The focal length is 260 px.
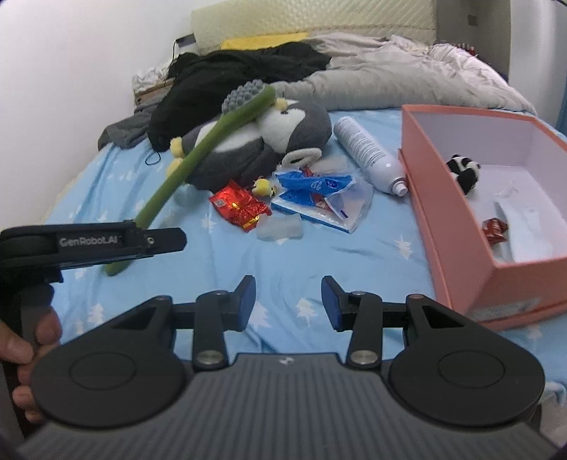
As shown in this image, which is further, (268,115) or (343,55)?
(343,55)

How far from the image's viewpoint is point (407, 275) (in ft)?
0.935

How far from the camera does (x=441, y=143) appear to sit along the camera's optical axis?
40.5cm

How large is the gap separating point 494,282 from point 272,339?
8.23 inches

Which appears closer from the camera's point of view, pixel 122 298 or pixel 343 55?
pixel 122 298

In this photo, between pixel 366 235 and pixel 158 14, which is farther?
pixel 158 14

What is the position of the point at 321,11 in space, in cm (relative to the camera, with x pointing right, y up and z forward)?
(22.9, 147.0, 140.7)

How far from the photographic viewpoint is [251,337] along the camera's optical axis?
0.835 feet

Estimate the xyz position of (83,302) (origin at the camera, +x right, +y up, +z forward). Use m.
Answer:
(-0.332, -0.133, 0.314)

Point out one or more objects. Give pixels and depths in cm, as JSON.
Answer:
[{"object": "rumpled grey duvet", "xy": [396, 74], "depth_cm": 58.7}, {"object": "yellow pillow", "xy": [264, 38], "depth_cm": 153.2}, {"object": "bed", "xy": [247, 255], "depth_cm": 35.0}, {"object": "padded headboard", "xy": [312, 15], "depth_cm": 143.9}]

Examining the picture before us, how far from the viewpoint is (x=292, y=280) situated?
0.307 m

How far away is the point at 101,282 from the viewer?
342 mm

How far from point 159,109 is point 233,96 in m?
0.367

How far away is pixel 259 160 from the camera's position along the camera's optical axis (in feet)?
1.487

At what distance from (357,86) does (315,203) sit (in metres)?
0.415

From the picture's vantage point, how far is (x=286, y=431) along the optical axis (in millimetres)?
36

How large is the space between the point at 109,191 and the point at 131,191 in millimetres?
119

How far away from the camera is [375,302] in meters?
0.088
